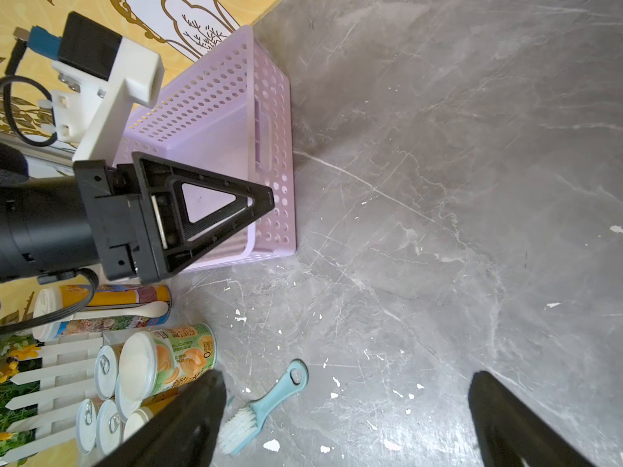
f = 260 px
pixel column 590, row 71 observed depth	187mm.
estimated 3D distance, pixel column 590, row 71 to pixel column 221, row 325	482mm.
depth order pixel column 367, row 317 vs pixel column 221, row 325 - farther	Pixel column 221, row 325.
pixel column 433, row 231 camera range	243mm.
